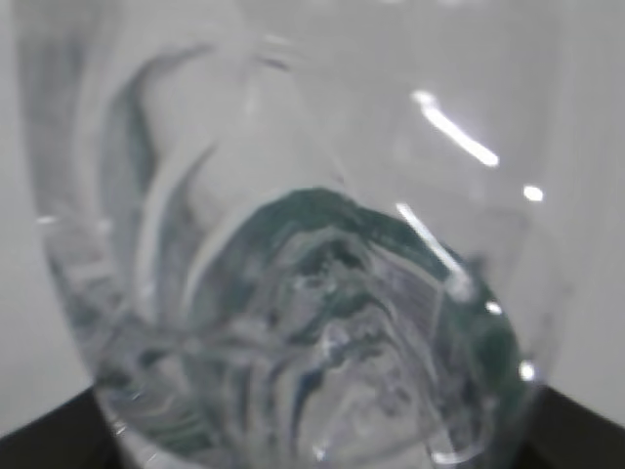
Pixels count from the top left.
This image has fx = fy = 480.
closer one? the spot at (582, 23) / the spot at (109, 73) spot at (109, 73)
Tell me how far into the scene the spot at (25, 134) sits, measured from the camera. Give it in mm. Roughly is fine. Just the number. 292
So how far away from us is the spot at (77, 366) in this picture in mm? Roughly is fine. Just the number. 279
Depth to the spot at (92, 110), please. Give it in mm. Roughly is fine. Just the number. 307
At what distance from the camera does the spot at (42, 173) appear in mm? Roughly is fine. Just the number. 289
